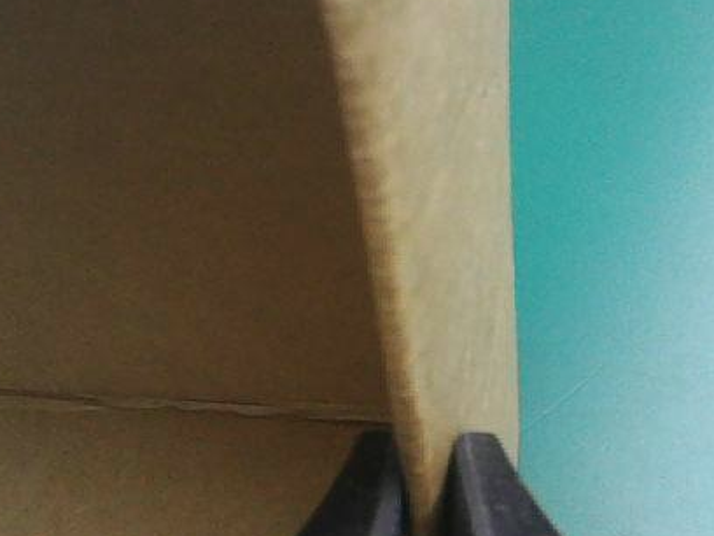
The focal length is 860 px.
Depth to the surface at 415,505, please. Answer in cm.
roughly 10.1 cm
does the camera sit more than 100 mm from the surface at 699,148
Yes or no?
yes
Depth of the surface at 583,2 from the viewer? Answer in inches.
roughly 15.2 in
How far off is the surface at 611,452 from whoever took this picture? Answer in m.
roughly 0.241 m
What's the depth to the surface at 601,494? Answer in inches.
roughly 9.2 in
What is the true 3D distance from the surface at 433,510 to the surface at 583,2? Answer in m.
roughly 0.332 m
